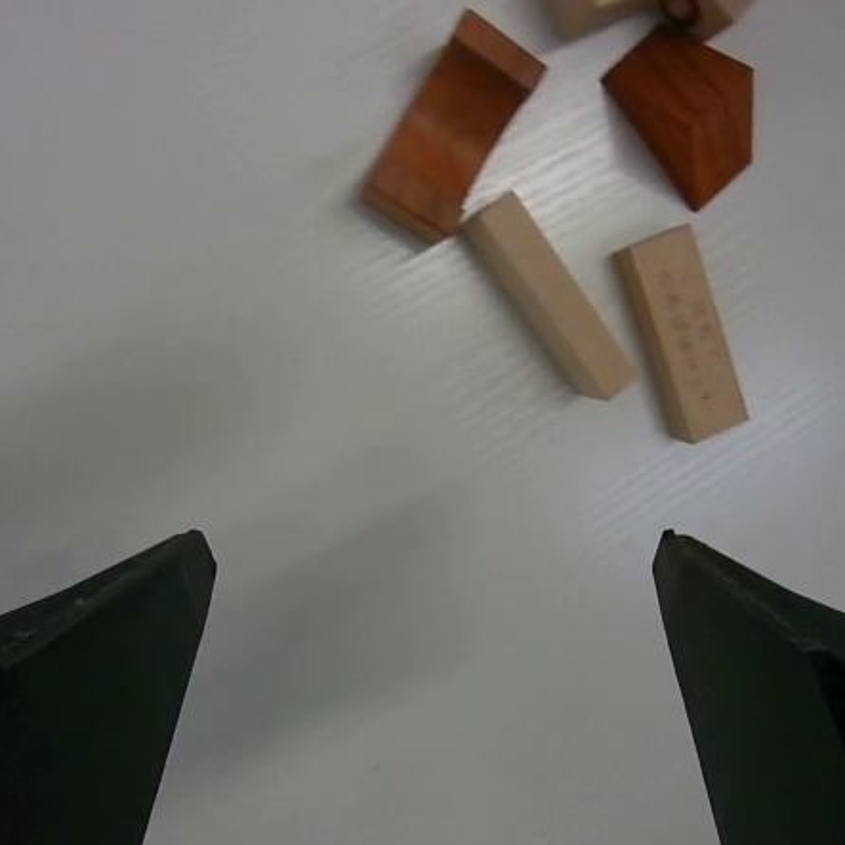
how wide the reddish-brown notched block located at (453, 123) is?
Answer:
approximately 2.9 cm
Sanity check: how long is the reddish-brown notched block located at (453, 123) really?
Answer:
approximately 6.2 cm
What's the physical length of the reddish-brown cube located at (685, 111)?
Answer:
approximately 5.6 cm
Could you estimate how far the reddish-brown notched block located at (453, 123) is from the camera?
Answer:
approximately 23.7 cm
